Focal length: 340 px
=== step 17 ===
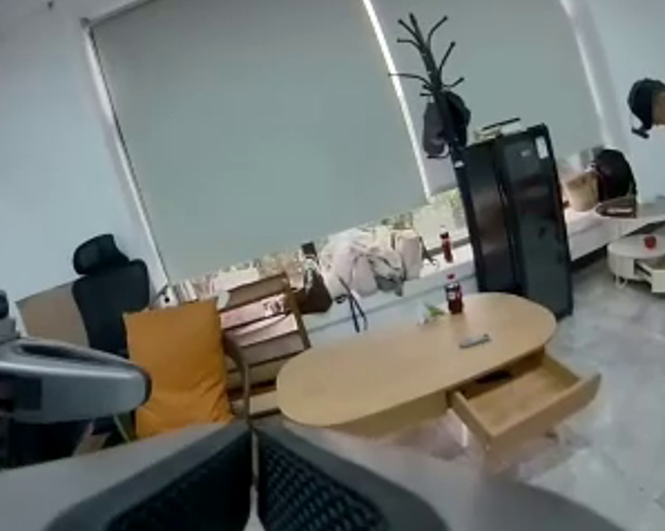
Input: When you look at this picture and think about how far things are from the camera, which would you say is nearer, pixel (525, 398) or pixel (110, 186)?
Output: pixel (525, 398)
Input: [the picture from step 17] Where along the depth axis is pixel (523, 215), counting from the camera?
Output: 1.65m
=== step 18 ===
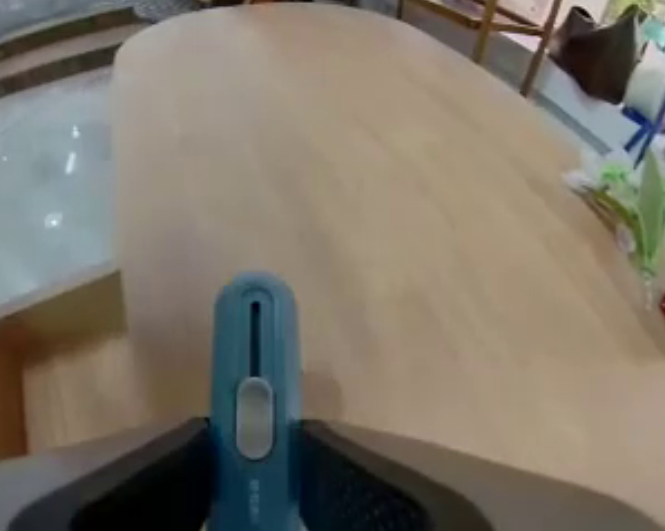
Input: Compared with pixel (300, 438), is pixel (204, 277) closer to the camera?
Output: no
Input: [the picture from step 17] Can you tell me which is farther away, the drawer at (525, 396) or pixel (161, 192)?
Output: pixel (161, 192)
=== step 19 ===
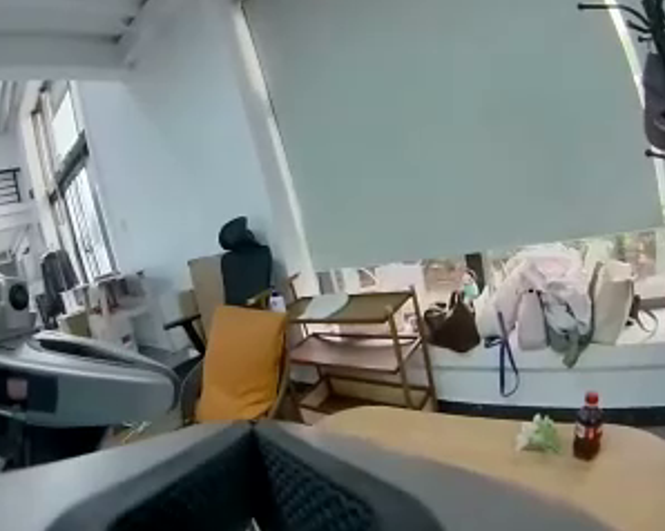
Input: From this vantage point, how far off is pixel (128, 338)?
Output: 2.40m
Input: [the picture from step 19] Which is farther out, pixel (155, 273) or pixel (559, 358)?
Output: pixel (155, 273)
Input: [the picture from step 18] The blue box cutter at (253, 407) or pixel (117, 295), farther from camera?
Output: pixel (117, 295)
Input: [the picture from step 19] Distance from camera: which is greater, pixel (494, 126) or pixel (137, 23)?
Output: pixel (137, 23)
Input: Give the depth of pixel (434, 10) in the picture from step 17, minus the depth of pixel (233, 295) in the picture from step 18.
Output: 1.81m
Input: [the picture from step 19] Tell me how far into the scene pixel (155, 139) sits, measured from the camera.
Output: 2.24m
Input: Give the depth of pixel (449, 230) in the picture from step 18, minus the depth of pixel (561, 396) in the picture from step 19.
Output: -1.02m
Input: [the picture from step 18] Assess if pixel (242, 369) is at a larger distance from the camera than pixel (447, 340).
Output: no
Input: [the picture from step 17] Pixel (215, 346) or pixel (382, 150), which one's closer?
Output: pixel (215, 346)
